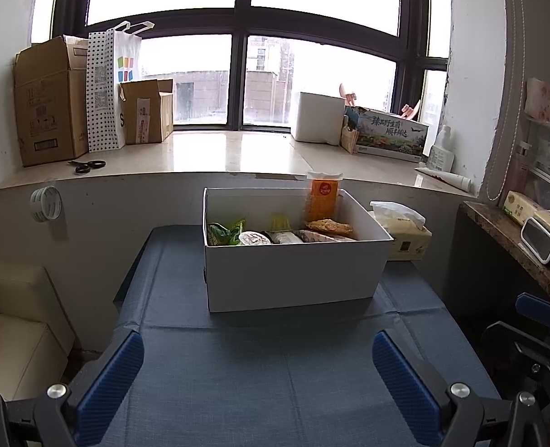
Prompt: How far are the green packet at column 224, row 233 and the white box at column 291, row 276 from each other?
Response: Roughly 14.5 cm.

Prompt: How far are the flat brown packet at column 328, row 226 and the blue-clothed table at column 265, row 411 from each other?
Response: Roughly 34.4 cm.

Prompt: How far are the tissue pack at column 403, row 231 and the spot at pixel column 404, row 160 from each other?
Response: Roughly 54.1 cm.

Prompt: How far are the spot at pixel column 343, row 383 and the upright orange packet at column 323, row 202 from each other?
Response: Roughly 36.1 cm.

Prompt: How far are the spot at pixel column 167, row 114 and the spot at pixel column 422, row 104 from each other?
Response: Roughly 104.1 cm.

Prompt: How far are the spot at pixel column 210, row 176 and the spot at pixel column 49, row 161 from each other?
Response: Roughly 57.7 cm.

